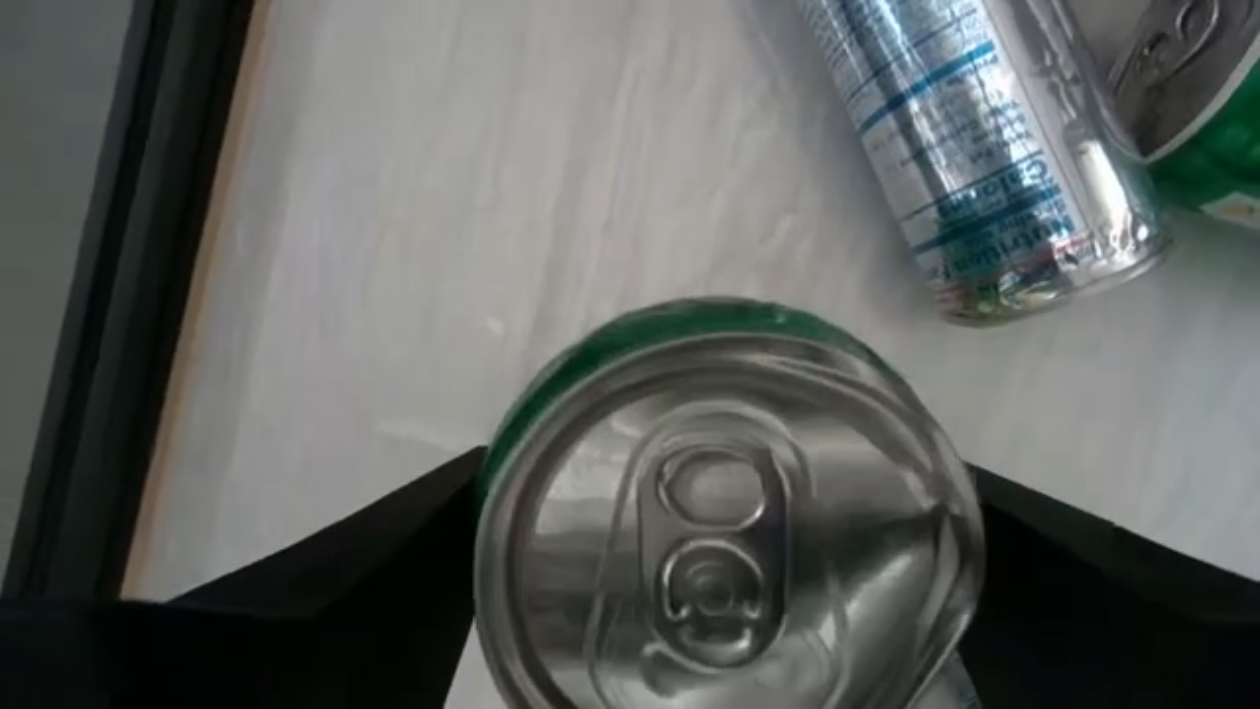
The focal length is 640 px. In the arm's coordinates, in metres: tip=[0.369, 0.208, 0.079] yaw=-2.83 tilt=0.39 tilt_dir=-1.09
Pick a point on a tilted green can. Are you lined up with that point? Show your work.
Tilted green can: pixel (727, 532)
Where the gripper would land: (694, 471)
Gap right in the image ≈ 0.004 m
Gap up in the image ≈ -0.002 m
Image right, in the arm's axes = (cos(yaw), sin(yaw)) = (cos(-2.83), sin(-2.83)) = (-0.952, -0.307)
Image up, in the arm's axes = (-sin(yaw), cos(yaw)) = (0.307, -0.952)
Move = gap right · image right + gap up · image up = 0.004 · (-0.952, -0.307) + (-0.002) · (0.307, -0.952) = (-0.004, 0.001) m
New position = tip + move = (0.369, 0.208) + (-0.004, 0.001) = (0.365, 0.209) m
Distance to move = √((-0.004)² + 0.001²) = 0.004 m
Lined up (within 0.02 m)? 0.004 < 0.02, so yes
